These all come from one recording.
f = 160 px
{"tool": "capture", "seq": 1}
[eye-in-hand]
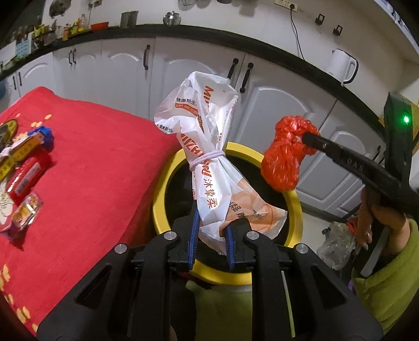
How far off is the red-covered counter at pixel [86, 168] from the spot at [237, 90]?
57.7 cm
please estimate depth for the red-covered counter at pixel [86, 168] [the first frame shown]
16.5 cm
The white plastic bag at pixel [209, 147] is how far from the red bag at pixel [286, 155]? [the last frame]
10.8 cm
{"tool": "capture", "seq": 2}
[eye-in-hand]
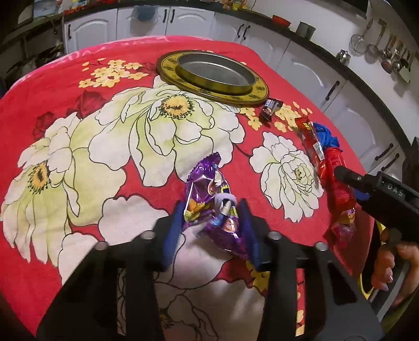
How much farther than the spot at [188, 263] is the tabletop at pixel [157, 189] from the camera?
2.0 cm
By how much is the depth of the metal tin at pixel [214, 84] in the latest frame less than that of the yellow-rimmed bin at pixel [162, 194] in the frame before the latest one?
3.1 cm
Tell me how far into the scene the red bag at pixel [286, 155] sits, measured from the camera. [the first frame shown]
18.1 cm
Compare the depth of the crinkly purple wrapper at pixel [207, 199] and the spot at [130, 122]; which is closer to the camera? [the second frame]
the crinkly purple wrapper at pixel [207, 199]
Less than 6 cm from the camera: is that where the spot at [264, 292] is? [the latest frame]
no
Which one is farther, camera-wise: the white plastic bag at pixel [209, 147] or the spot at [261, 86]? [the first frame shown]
the spot at [261, 86]
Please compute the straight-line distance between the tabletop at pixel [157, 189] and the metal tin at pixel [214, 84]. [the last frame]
15.9 cm
